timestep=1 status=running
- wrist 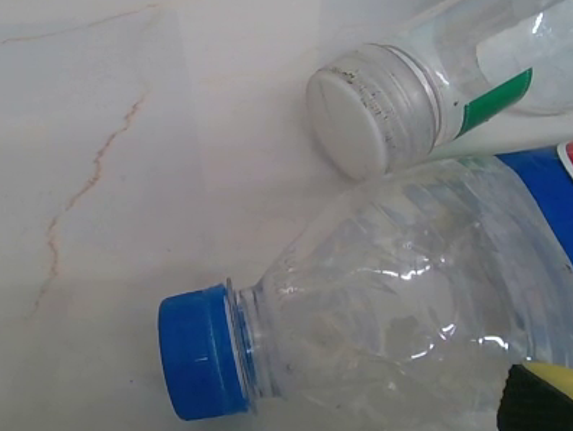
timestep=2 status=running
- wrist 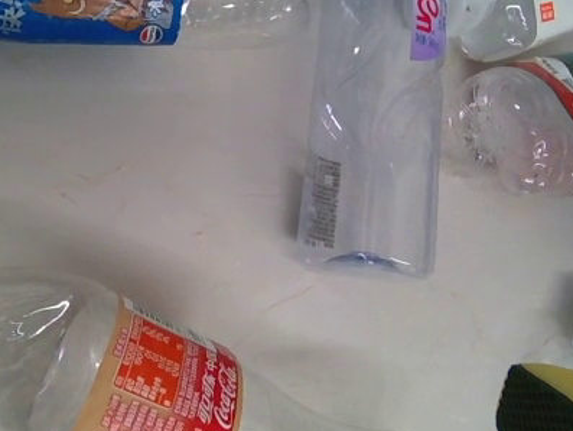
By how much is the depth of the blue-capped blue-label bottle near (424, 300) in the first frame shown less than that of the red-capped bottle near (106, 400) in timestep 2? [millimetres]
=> 21
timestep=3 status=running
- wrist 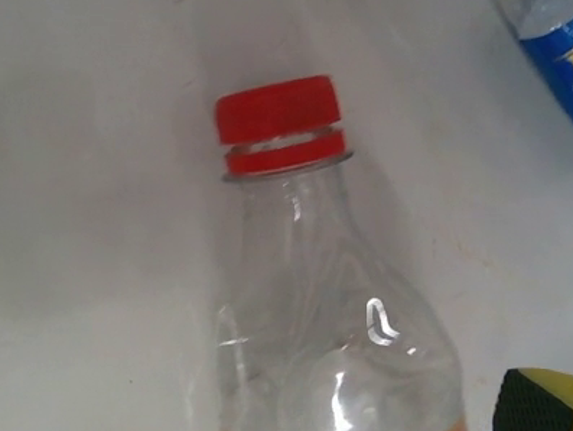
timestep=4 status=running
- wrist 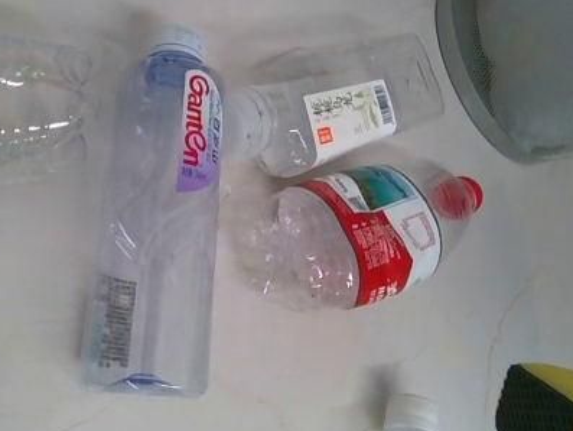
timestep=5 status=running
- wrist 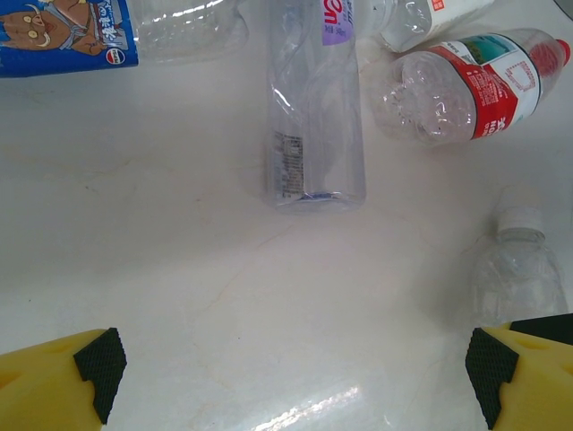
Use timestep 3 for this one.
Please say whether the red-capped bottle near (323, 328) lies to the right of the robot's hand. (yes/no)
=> yes
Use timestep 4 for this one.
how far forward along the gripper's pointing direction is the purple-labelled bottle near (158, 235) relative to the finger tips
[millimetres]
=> 143
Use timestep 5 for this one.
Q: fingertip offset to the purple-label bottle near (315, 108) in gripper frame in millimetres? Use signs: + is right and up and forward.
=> [13, 41, 132]
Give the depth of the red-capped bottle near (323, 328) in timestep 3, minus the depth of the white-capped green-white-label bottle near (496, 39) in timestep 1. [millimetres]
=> -35
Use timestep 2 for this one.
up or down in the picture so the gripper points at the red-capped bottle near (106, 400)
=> down
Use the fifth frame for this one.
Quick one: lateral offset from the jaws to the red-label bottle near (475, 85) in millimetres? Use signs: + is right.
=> 124
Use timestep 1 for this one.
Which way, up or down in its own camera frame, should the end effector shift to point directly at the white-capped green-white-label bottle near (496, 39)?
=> up
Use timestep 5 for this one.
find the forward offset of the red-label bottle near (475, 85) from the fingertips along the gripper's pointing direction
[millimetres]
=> 183
